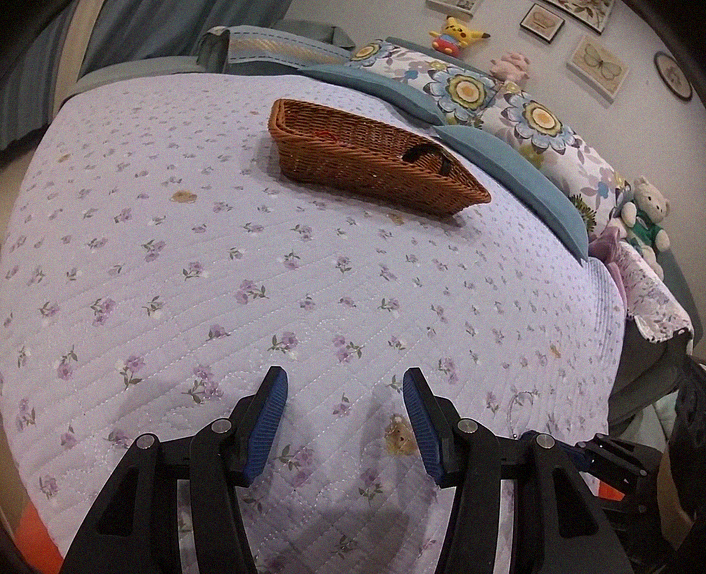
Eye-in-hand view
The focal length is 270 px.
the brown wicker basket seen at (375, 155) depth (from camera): 23.8 cm
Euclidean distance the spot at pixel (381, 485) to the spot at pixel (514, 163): 91.7 cm
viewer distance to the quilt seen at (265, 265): 16.9 cm
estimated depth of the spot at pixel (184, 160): 21.3 cm
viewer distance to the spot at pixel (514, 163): 65.8 cm
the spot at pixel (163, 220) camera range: 15.7 cm
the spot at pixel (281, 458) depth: 9.9 cm
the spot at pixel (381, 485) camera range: 10.5 cm
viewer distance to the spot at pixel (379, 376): 14.8 cm
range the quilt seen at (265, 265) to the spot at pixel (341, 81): 104.8 cm
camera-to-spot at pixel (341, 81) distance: 80.1 cm
